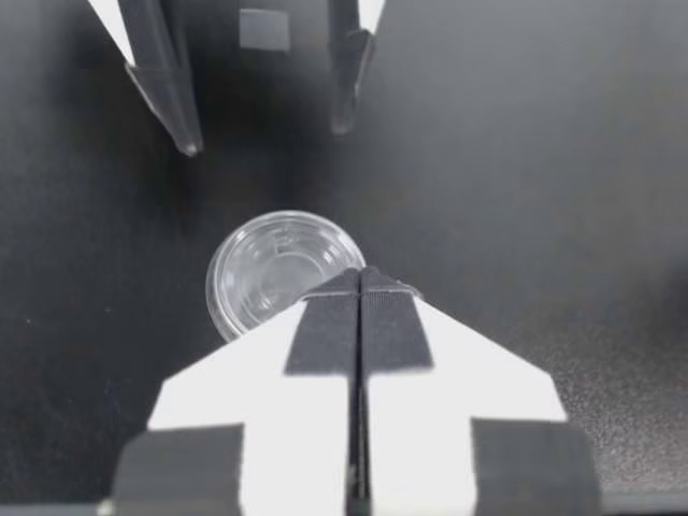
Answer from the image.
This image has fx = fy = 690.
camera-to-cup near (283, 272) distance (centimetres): 21.1
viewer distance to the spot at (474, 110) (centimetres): 25.5
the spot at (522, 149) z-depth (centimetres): 25.3
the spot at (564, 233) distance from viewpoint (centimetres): 24.3
